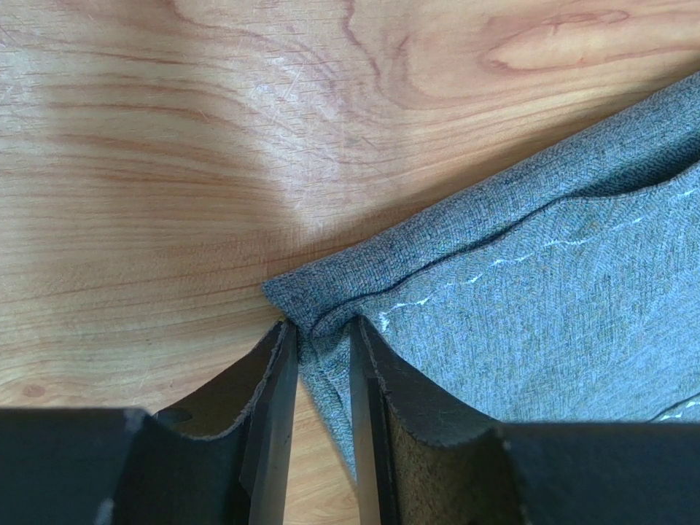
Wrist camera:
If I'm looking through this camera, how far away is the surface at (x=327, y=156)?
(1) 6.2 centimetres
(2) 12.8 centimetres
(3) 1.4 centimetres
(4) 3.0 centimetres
(2)
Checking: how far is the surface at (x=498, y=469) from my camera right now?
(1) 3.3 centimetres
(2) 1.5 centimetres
(1)
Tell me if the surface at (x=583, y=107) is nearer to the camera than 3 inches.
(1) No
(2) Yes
(1)
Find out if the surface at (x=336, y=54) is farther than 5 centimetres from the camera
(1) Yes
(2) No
(1)
